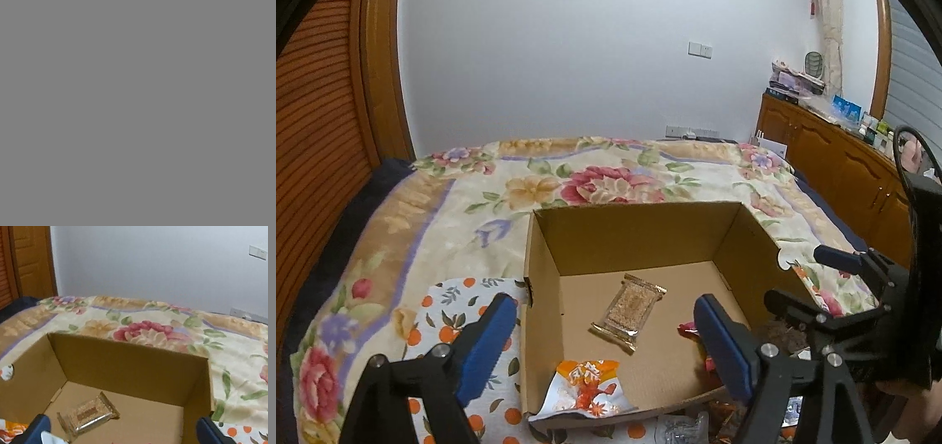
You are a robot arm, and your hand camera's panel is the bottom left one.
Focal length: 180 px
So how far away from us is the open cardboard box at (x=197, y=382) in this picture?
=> Around 0.28 m.
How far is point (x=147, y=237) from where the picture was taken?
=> Around 1.40 m.
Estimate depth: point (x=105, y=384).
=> Around 0.35 m.
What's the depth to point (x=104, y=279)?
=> Around 1.70 m.
